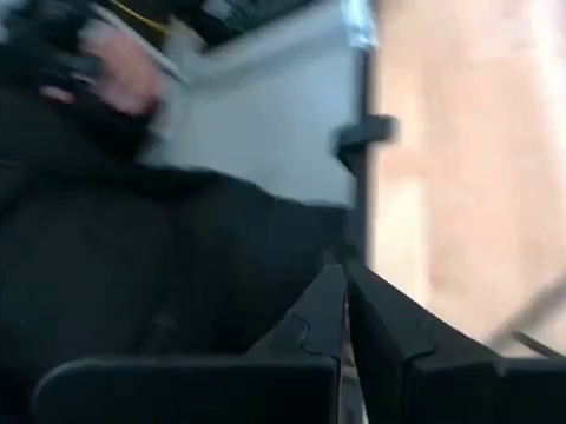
the spot at (544, 170) depth value: 24.9 cm
farther object (the spot at (547, 80) | the spot at (481, 291)): The spot at (547, 80)
camera proximity the spot at (506, 26) vs the spot at (488, 240): The spot at (488, 240)
